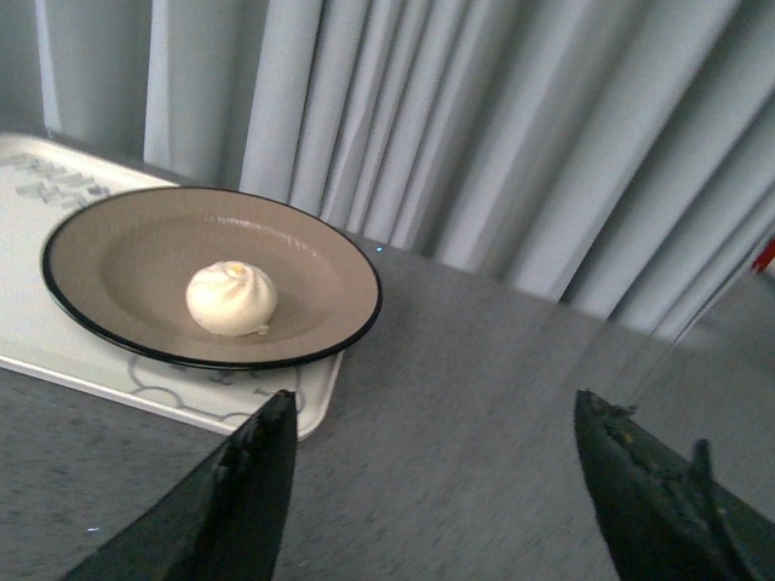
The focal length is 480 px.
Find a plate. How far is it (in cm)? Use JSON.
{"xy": [122, 259], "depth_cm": 35.3}
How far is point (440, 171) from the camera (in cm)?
52.2
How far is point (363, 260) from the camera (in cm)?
41.6
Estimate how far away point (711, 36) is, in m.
0.418
